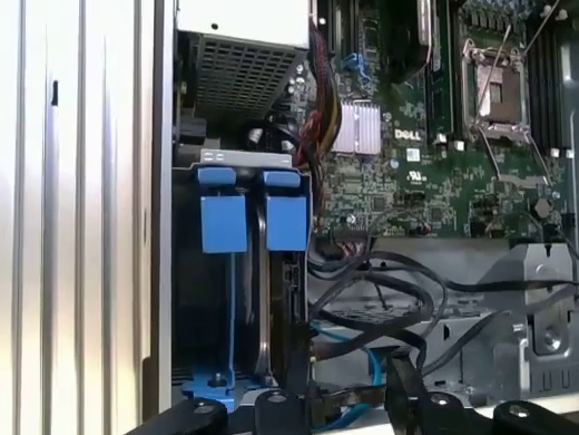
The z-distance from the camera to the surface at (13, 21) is 34.4 centimeters.
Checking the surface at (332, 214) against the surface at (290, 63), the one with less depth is the surface at (290, 63).
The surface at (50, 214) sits 33.7 centimeters from the camera.
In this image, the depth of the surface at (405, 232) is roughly 38.3 centimeters.
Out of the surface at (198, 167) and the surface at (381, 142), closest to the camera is the surface at (198, 167).
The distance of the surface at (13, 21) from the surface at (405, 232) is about 34.9 centimeters.
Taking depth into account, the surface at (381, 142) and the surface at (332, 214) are 7.9 centimeters apart.
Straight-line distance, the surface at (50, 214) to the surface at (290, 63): 22.2 centimeters.
